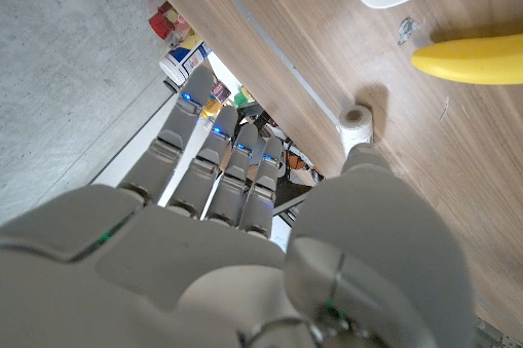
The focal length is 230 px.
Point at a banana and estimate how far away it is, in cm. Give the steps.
Location: (508, 51)
Edge pixels: (501, 36), (512, 83)
Size in the image = sqrt((512 - 501)^2 + (83 - 36)^2) = 48 px
Actual size ≈ 3.5 cm
Distance from the camera = focal length * actual size / size in the image = 230 * 3.5 / 48 = 16.8 cm
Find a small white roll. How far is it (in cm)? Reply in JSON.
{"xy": [356, 118], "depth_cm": 36.6}
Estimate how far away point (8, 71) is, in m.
0.551
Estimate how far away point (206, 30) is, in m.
0.554
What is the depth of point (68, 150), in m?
1.167
